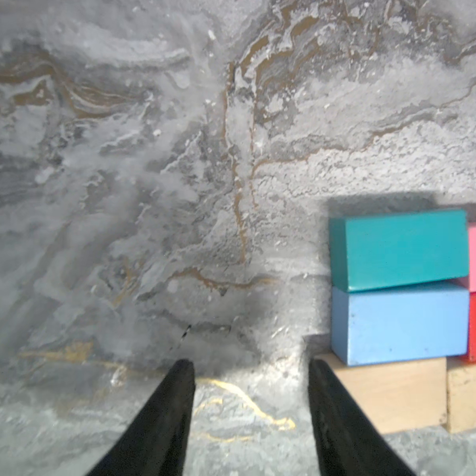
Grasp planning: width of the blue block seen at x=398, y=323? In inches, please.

1.2

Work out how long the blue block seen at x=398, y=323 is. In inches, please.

2.5

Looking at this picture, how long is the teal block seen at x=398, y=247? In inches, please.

2.5

